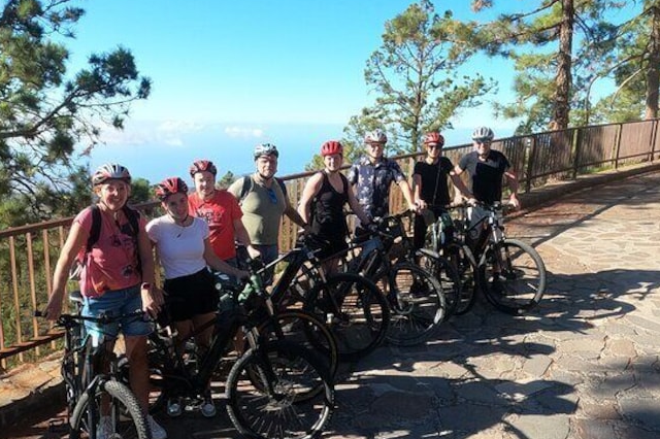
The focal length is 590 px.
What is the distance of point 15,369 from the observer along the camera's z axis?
4.59 m

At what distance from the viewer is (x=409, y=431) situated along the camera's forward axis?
3909 mm

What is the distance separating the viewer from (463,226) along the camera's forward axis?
20.6 feet

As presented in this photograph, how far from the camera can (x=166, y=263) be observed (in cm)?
394

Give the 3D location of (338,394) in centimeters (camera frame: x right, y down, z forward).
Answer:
(7, 134, 445)

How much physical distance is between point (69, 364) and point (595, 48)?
29.5 metres

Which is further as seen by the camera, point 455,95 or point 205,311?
point 455,95

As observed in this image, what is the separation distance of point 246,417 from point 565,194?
11.4m

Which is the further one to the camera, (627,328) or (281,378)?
(627,328)

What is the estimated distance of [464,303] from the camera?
6.33 m

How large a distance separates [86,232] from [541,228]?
28.0 ft

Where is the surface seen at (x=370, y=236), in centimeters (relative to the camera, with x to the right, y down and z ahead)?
(38, 16, 545)

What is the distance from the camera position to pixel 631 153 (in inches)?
663

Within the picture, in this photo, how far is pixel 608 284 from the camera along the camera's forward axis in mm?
7043

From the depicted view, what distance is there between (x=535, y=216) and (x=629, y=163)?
7.79m

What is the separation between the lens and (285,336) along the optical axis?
3.90 m

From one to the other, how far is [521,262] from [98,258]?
15.1 feet

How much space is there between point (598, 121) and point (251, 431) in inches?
1923

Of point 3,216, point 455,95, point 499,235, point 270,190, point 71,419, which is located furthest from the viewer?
point 455,95

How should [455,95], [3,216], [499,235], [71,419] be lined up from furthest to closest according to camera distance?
1. [455,95]
2. [3,216]
3. [499,235]
4. [71,419]

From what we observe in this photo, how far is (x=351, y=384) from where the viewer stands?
4.60 metres

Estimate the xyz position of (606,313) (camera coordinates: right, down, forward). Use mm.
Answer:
(2882, 986, 6126)

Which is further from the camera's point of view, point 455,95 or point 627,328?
point 455,95
